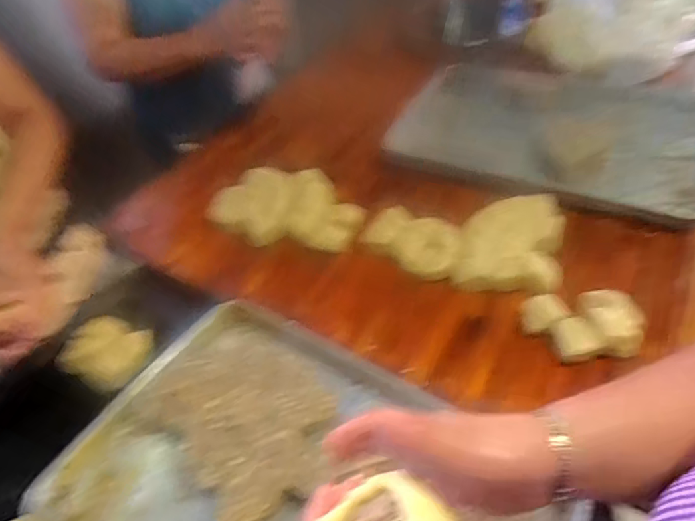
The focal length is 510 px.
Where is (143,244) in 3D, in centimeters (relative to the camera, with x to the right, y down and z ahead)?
(-41.2, -3.3, 102.3)

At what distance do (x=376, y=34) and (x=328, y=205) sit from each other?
41.9cm

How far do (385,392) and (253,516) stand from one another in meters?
0.238

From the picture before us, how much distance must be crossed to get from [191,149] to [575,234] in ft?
2.862

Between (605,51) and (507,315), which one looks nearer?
(507,315)

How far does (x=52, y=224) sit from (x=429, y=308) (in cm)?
63.4

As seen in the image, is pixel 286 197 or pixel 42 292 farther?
pixel 286 197

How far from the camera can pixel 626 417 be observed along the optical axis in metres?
0.342

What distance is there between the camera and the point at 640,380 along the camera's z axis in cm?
36.9

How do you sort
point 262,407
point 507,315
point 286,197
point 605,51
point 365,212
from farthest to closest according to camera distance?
point 605,51 → point 286,197 → point 365,212 → point 507,315 → point 262,407

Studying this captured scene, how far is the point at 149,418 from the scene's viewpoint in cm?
72.8

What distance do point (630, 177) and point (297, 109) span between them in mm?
986

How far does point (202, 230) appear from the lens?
1.000 metres

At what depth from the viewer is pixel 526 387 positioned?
0.714 m

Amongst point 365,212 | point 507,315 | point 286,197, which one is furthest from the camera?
point 286,197

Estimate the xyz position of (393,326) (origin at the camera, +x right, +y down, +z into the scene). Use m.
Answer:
(0.076, 0.110, 0.841)

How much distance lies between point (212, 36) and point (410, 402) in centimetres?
92.4

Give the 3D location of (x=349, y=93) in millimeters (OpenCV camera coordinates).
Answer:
(5, -472, 1428)

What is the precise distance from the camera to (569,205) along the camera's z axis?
2.943 ft

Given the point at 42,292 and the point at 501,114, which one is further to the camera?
the point at 501,114

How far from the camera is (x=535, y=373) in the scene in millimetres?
716

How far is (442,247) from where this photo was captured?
33.76 inches

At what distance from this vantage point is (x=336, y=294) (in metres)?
0.852
